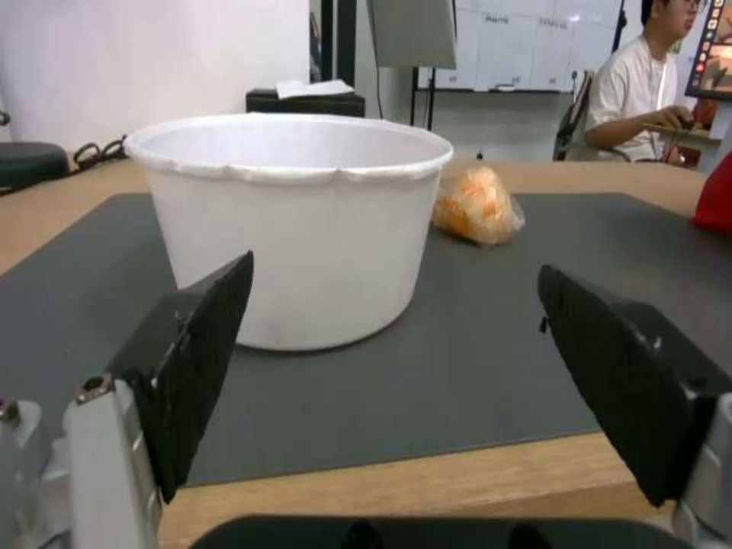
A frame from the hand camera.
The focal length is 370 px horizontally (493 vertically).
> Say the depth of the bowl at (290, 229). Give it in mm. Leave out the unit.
206
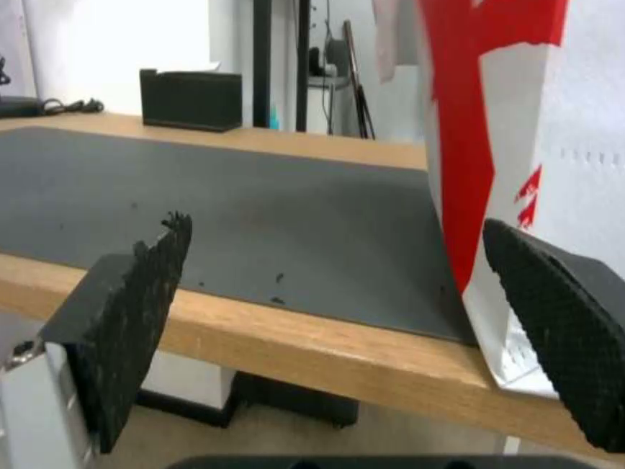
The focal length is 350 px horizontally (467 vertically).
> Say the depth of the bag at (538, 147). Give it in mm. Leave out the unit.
170
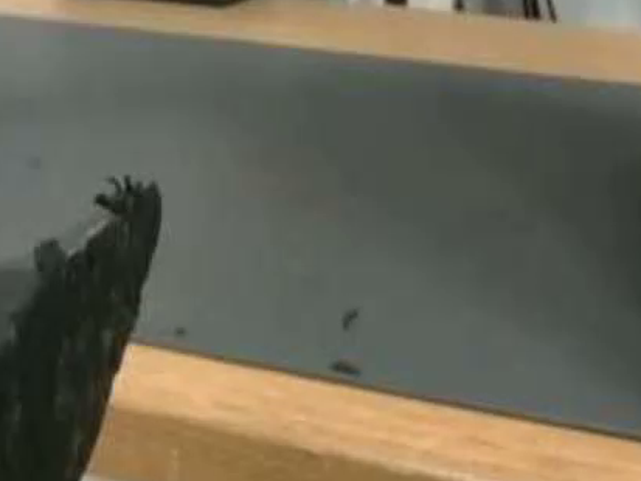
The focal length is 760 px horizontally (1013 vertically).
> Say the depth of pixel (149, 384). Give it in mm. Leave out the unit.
266
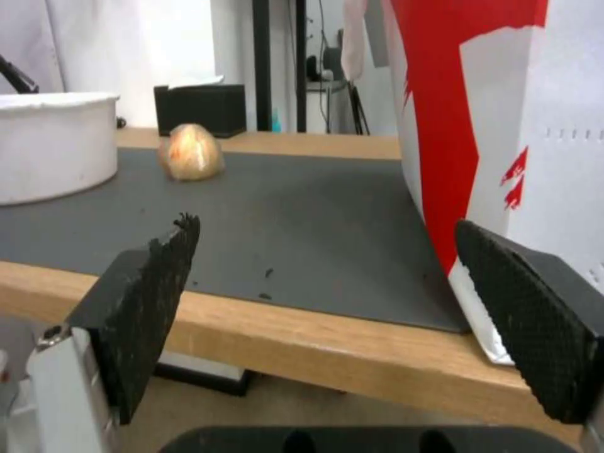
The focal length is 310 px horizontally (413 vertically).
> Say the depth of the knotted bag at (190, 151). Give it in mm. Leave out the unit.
446
